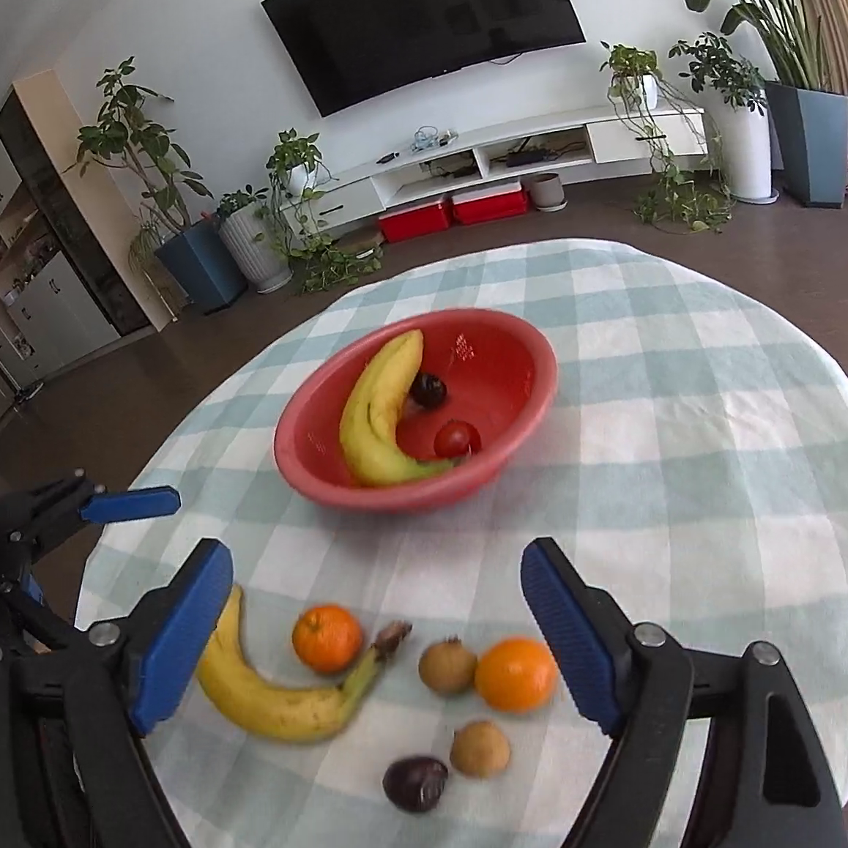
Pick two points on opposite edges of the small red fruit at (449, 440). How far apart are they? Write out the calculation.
Real size ≈ 3.1 cm
Edges: (433, 444), (479, 433)
Size in pixels = √((479 - 433)² + (444 - 433)²) = 47 px
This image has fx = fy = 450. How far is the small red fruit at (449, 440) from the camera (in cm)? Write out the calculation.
Distance from the camera = focal length · real size / size in pixels = 450 · 3.1 / 47 = 29.7 cm
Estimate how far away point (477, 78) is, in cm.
159.5
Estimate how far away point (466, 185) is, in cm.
177.2
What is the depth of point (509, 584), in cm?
22.5
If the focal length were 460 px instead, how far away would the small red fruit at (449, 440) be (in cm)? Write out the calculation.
Distance from the camera = focal length · real size / size in pixels = 460 · 3.1 / 47 = 30.3 cm
